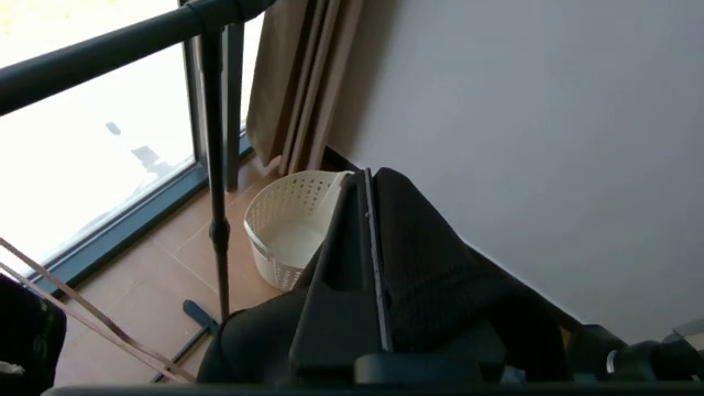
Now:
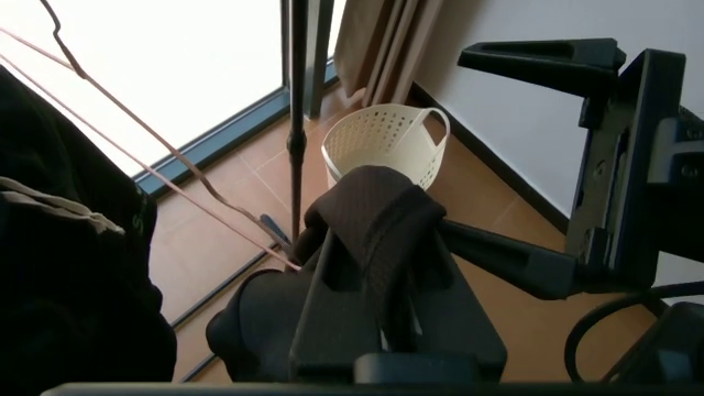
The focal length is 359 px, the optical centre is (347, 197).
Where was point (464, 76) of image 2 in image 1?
[373, 136]
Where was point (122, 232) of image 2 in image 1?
[21, 371]
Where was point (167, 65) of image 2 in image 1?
[62, 154]
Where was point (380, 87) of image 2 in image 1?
[295, 154]
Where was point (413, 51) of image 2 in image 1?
[321, 119]
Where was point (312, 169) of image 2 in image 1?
[237, 246]
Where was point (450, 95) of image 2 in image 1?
[361, 153]
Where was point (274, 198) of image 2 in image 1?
[197, 280]
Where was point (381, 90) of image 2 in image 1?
[296, 157]
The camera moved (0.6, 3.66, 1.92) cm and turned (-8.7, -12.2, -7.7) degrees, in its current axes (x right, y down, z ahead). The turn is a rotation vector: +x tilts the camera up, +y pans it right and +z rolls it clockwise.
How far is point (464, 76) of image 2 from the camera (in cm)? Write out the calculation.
In image 1: (373, 136)
Lens distortion: small
Corrected for the turn = (373, 136) rotated by (8.7, 12.2, 7.7) degrees = (467, 84)
Shift in y = 84 − 76 = 8 px, too small to triangulate
Depth ≈ 143.3 cm
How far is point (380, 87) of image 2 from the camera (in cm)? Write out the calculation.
In image 1: (295, 154)
Lens distortion: small
Corrected for the turn = (295, 154) rotated by (8.7, 12.2, 7.7) degrees = (381, 96)
Shift in y = 96 − 87 = 9 px, too small to triangulate
Depth ≈ 154.0 cm
